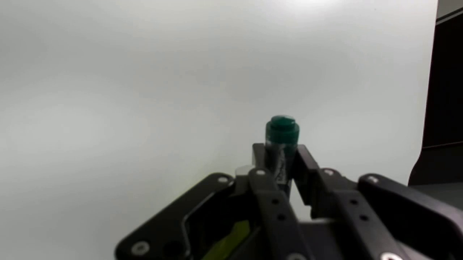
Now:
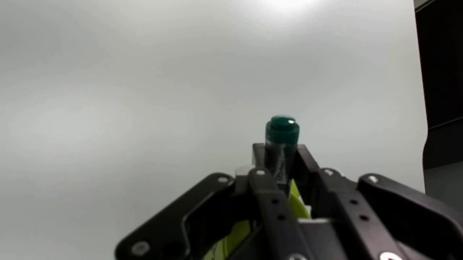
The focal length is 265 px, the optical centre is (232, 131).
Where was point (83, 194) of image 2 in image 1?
[66, 179]
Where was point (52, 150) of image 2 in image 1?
[40, 134]
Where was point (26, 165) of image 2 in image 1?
[13, 146]
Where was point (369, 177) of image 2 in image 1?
on the gripper
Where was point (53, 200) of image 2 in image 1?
[36, 182]
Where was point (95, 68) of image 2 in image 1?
[91, 56]
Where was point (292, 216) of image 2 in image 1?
on the gripper
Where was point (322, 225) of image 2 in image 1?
on the gripper
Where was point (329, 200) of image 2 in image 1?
on the gripper
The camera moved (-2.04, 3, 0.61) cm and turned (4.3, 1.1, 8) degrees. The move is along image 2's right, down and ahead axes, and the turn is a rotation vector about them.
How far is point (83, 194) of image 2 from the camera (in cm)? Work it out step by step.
Same point in image 1: (66, 179)
Lens distortion: small
Corrected for the turn = (66, 179) rotated by (-4.3, -1.1, -8) degrees = (65, 224)
Shift in y = 224 - 194 = 30 px
Pixels from centre = 224 - 131 = 93 px
Depth = (focal length × move down - pixels from centre × move ahead) / shift = (265 × 3 - 93 × 0.61) / 30 = (795 - 56.73) / 30 = 738.27 / 30 = 24.6 cm
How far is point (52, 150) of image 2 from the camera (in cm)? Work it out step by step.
Same point in image 1: (40, 134)
Lens distortion: small
Corrected for the turn = (40, 134) rotated by (-4.3, -1.1, -8) degrees = (34, 182)
Shift in y = 182 - 150 = 32 px
Pixels from centre = 182 - 131 = 51 px
Depth = (focal length × move down - pixels from centre × move ahead) / shift = (265 × 3 - 51 × 0.61) / 32 = (795 - 31.11) / 32 = 763.89 / 32 = 23.9 cm
